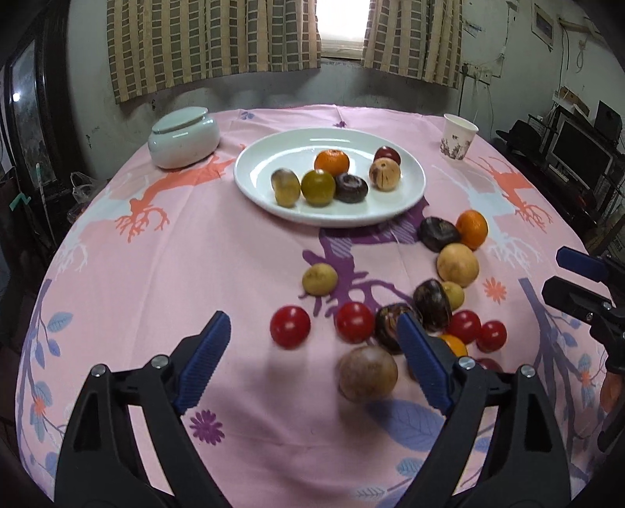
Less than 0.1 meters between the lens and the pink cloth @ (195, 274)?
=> No.
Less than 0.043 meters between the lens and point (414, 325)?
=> No.
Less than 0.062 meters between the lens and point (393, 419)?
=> No.
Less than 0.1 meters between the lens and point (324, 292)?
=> No.
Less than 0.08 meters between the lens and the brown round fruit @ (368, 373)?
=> No.
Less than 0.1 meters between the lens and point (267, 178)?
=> No.
